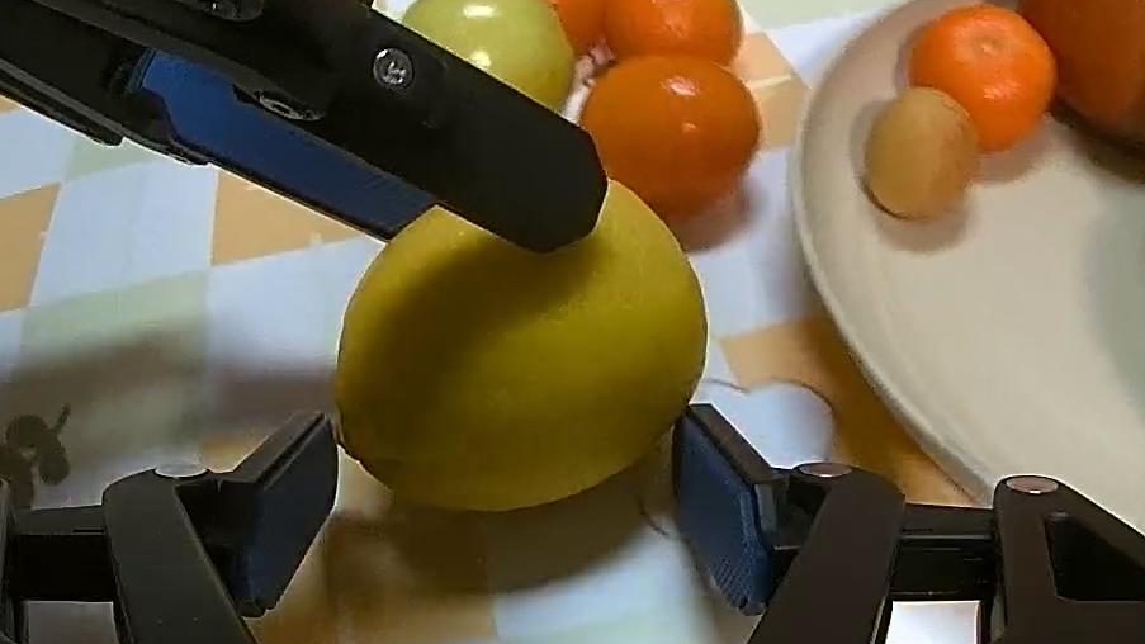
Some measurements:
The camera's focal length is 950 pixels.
With y growing downward, would a filter keeping objects whose y is greater than the y of the lemon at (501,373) keep the green tomato-like fruit at (487,18)?
Answer:
No
For the lemon and the green tomato-like fruit at (487,18) to be equally far from the camera by moving only the lemon, should the lemon go toward the camera or away from the camera?
Answer:
Away from the camera
